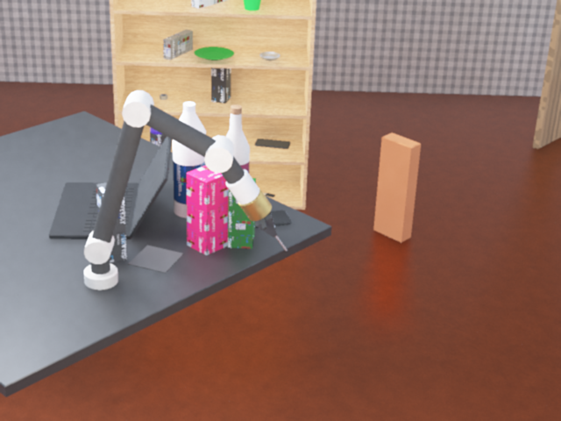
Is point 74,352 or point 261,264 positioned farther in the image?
point 261,264

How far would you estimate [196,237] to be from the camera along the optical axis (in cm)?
252.6

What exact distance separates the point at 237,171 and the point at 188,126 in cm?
14.5

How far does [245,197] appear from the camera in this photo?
2230mm

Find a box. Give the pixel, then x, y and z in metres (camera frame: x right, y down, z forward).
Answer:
(207, 210), at (-0.180, 0.001, 2.465)

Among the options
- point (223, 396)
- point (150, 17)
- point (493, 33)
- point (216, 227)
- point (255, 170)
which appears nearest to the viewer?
point (216, 227)

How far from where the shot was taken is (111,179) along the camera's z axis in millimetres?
2246

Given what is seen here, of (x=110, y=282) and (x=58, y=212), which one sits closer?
(x=110, y=282)

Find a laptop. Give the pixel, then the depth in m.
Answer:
(83, 201), 2.737 m

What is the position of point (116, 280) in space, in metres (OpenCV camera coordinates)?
(-0.390, 0.165, 2.377)

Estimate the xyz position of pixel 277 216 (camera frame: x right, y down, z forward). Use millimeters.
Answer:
(-8, 15, 2708)

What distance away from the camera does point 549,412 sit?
323.8 centimetres

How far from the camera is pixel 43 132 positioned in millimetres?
3171

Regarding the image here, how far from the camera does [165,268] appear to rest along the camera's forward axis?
2.454 metres

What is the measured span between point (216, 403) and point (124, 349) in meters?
0.434

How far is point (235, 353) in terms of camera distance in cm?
346.3

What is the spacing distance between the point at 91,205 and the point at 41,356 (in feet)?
2.210

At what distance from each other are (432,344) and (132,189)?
1.325 metres

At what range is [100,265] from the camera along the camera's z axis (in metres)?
2.345
